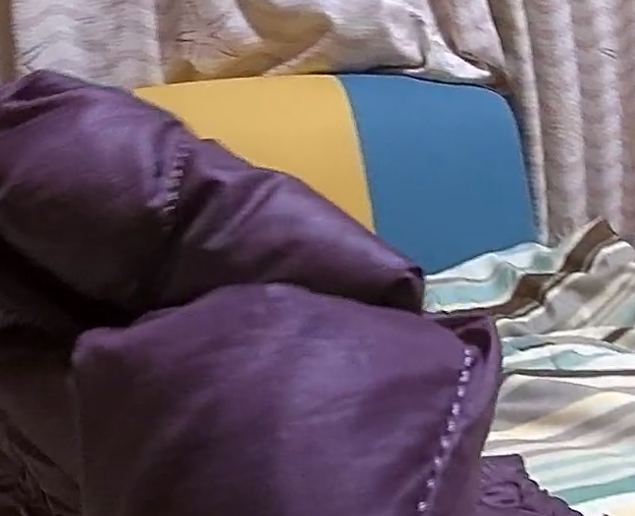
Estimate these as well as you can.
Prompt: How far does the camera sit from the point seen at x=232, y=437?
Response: 0.061 m

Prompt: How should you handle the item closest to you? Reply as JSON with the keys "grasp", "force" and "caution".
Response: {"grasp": "pinch a thick fold of the material", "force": "gentle but firm", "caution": "lift slowly so it does not snag or drag the bedding, and avoid pulling on the stitching"}

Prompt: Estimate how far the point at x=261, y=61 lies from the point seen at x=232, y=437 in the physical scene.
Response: 1.158 m

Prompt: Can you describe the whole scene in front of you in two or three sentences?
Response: A bunched-up, dark purple item of soft material with pale dashed stitching fills the foreground. Behind it is a padded-looking panel in yellow and blue, with striped bedding to the right. Pale, wavy-patterned curtains hang in the background.

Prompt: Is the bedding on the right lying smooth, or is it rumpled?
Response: Rumpled

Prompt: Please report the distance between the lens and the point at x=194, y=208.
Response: 0.090 m

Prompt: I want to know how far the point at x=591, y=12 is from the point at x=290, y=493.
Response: 1.489 m

